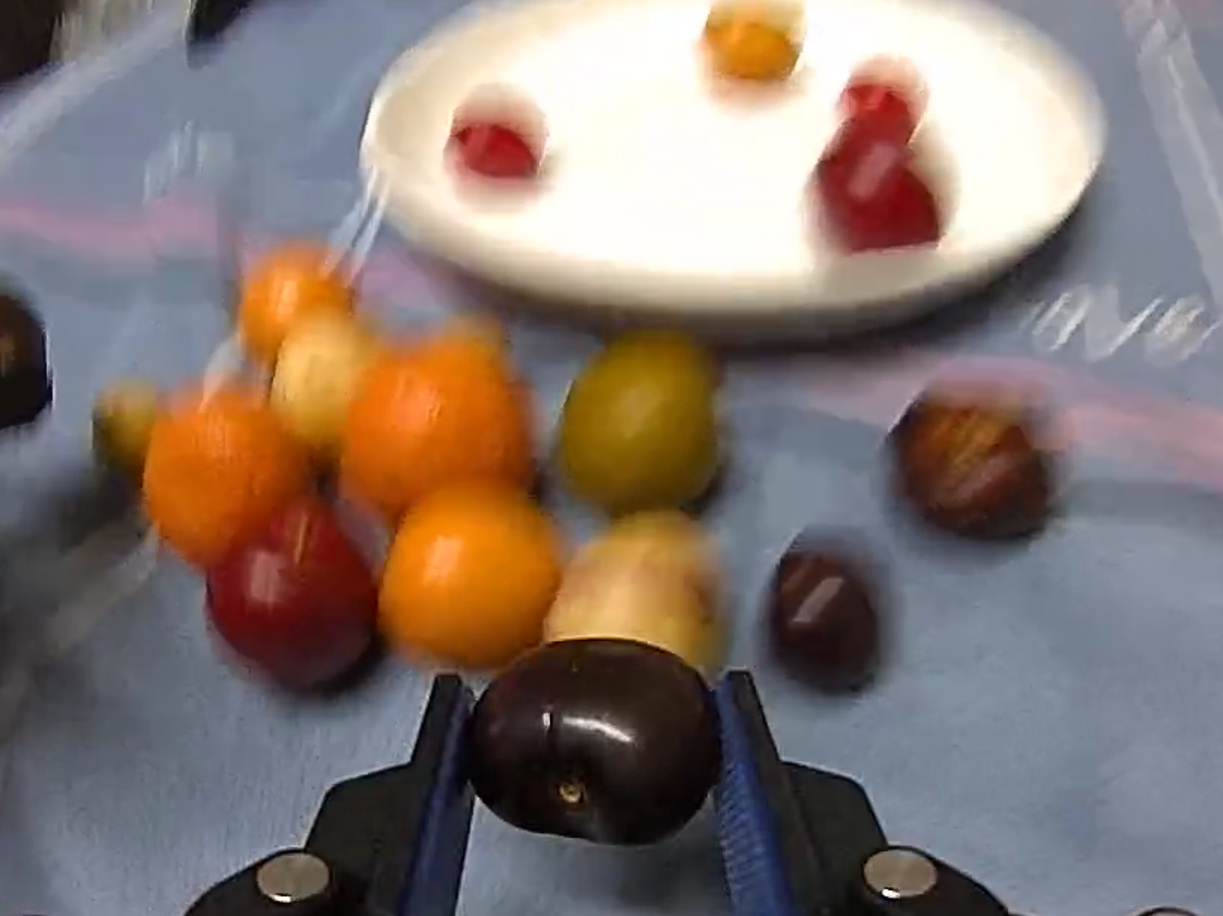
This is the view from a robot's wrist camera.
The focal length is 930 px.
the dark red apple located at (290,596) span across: 34 mm
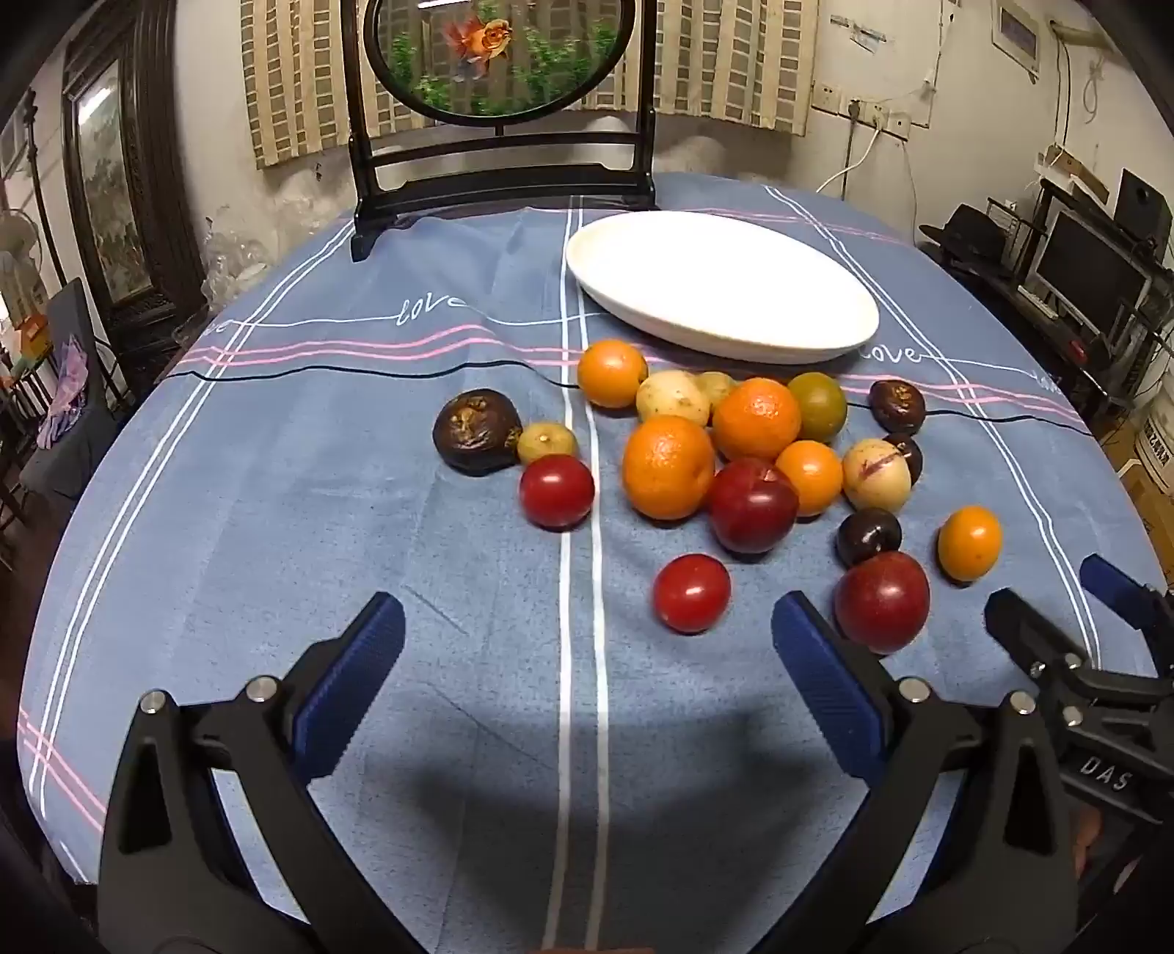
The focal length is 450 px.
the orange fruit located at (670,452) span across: 40 mm
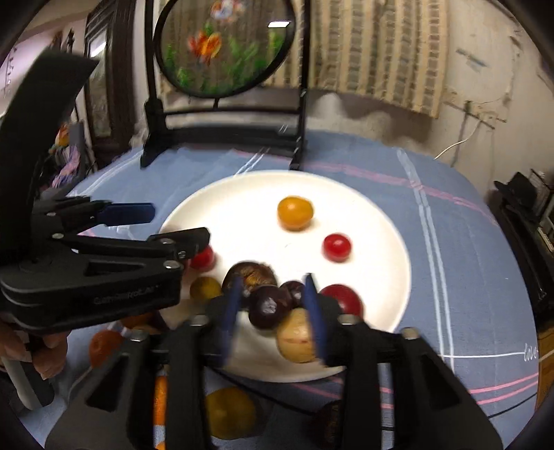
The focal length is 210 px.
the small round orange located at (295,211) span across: 39 mm
